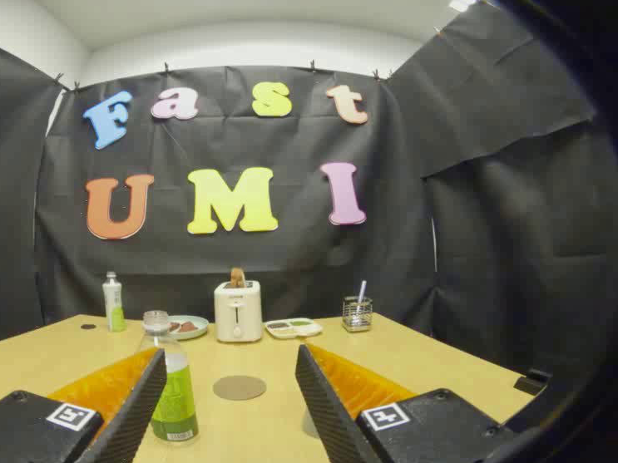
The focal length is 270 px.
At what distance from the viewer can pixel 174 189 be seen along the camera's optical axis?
94.1 centimetres

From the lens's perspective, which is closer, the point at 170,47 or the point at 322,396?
the point at 322,396

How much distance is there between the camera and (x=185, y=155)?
0.980 meters

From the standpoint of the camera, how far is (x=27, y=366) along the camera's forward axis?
22.5 cm

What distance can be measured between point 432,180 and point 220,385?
3.921 feet

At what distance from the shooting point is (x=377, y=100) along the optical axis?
1.226 m

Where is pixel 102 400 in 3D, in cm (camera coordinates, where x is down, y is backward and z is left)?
(7.5, -5.8, 7.1)

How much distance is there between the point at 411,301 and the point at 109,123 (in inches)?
65.25

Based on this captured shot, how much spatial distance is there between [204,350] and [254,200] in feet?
2.147

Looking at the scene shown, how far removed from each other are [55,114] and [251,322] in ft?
4.953

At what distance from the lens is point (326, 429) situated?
7.8 cm

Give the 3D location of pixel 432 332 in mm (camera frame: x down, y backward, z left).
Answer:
(499, -1061, -611)

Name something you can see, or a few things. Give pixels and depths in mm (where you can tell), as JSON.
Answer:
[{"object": "cream toaster", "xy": [238, 311], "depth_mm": 647}, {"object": "round brown coaster", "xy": [239, 387], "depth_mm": 379}, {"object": "wooden table", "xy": [20, 371]}, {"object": "clear bottle", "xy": [173, 387]}, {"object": "small white-and-green bottle", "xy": [114, 303], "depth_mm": 603}, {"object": "divided dish", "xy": [294, 327], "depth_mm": 745}]

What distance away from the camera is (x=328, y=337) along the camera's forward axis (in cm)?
67.0

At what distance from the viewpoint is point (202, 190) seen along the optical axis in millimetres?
971

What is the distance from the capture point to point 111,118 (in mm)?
909

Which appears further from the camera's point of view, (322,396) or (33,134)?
(33,134)
